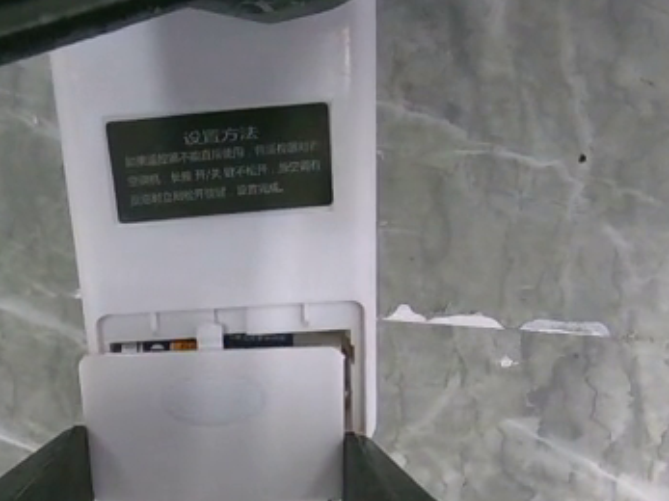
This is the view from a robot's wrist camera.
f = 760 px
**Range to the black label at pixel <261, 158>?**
Around 5.0 in.

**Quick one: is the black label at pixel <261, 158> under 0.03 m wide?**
Yep.

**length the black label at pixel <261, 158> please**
Around 1.5 in.

